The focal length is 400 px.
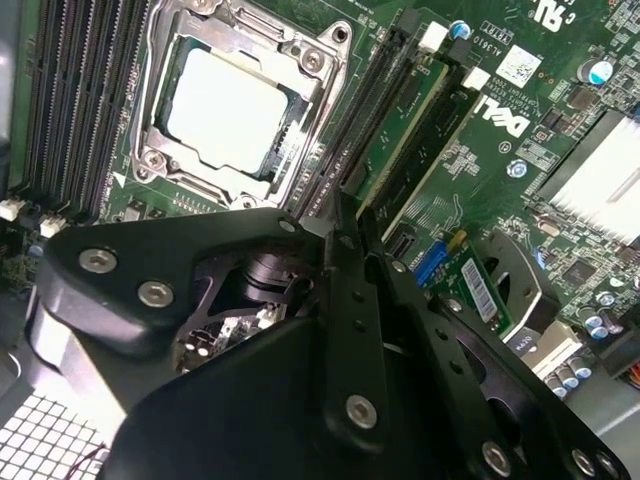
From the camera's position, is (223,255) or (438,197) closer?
(223,255)

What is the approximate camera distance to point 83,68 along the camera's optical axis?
164 millimetres

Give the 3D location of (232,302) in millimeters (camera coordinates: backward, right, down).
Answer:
(-103, -22, 17)

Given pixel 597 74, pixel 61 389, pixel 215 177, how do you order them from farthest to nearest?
pixel 215 177 > pixel 597 74 > pixel 61 389

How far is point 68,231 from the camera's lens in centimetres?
7.4

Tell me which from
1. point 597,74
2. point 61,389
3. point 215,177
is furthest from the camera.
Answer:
point 215,177

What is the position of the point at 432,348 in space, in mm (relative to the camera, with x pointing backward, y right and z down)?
(-87, 25, 24)

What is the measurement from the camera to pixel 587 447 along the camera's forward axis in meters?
0.083

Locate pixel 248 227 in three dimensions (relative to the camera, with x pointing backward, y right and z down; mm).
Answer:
(-104, -18, -3)

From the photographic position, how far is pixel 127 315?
65 millimetres

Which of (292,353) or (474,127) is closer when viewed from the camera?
(292,353)

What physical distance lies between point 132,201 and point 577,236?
214 mm

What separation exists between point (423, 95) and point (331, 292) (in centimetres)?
9.6

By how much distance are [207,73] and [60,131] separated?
7.8 cm

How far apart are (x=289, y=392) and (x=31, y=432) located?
0.188 meters

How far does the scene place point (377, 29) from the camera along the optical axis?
15.0 cm

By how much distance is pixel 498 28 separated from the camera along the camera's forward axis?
0.479ft

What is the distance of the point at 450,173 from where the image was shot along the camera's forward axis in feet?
0.574

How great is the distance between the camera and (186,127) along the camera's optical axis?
16.8cm

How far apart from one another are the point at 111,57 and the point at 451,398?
0.574 ft

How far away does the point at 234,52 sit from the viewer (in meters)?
0.152

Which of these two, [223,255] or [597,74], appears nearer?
[223,255]

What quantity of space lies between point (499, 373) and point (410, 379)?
0.100 ft
